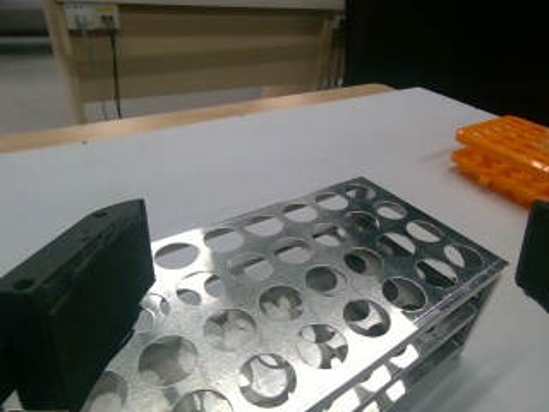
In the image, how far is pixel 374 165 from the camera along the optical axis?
42.1 cm

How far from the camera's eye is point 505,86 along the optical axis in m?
1.136

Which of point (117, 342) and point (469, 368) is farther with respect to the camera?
point (469, 368)

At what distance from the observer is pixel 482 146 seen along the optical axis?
377mm

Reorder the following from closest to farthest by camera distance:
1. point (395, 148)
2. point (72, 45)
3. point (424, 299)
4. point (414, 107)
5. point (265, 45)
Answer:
point (424, 299)
point (395, 148)
point (414, 107)
point (72, 45)
point (265, 45)

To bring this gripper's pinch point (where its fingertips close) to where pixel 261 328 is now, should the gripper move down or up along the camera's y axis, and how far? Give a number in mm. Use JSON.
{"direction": "down", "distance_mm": 43}

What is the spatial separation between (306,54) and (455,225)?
1746 mm

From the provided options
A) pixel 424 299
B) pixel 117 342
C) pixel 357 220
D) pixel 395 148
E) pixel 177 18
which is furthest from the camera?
pixel 177 18

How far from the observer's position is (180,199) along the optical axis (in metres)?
0.338

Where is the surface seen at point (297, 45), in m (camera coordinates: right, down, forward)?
(0.117, -0.792, 1.832)

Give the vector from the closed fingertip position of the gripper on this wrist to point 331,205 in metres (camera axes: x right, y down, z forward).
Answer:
(0.019, -0.002, 0.113)

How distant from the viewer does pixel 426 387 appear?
19.9 cm

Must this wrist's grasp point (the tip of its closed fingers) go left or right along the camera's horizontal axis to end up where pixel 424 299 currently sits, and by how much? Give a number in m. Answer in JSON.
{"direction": "right", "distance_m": 0.048}

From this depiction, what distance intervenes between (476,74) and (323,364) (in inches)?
54.00

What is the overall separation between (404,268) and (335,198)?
0.228 ft

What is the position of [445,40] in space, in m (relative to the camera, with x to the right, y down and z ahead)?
(0.613, -0.594, 1.296)

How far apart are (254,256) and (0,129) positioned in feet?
7.815

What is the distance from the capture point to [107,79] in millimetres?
1485

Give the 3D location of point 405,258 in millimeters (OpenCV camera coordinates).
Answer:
(63, 25, 175)

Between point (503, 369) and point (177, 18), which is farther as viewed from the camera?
point (177, 18)

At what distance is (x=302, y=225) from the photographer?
0.191 m

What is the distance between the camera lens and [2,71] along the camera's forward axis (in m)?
2.884

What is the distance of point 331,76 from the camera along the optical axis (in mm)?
1938

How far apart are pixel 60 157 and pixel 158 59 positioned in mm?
1306

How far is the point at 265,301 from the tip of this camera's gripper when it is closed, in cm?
5.7

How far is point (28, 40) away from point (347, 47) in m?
3.184
